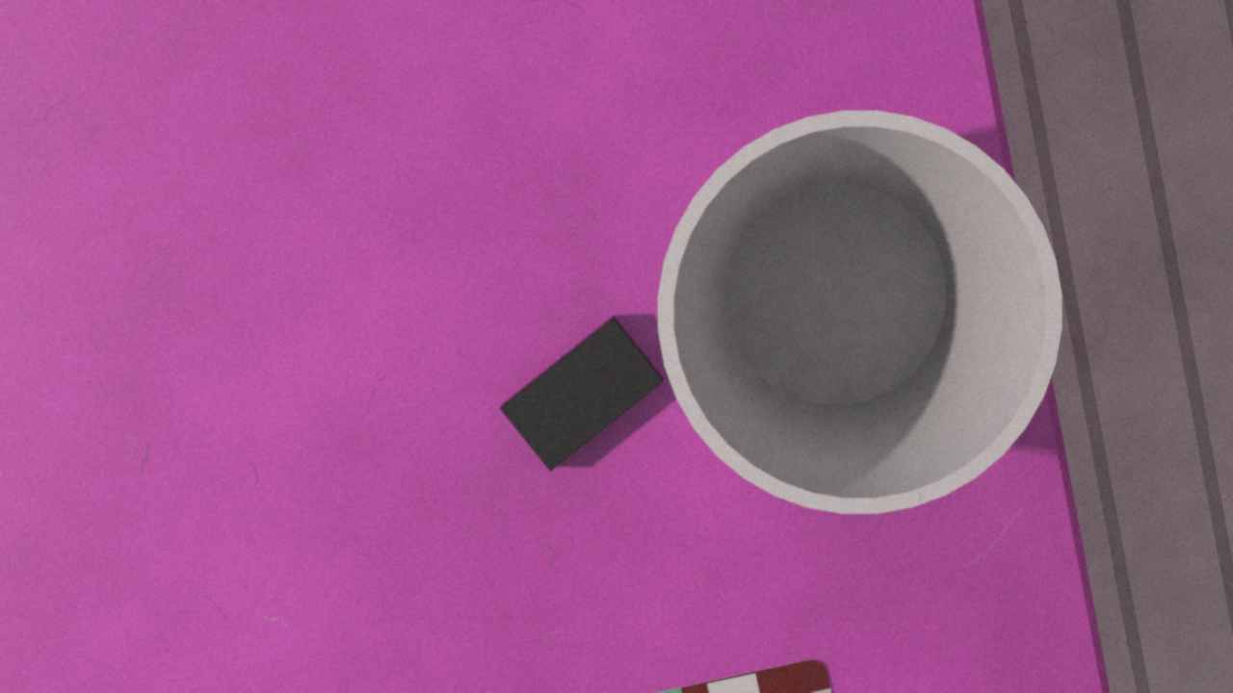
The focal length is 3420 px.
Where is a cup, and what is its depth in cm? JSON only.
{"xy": [859, 312], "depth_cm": 73.6}
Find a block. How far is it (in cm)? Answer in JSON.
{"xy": [582, 393], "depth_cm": 73.0}
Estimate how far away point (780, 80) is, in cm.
73.8
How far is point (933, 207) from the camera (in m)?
0.712
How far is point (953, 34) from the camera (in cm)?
73.7
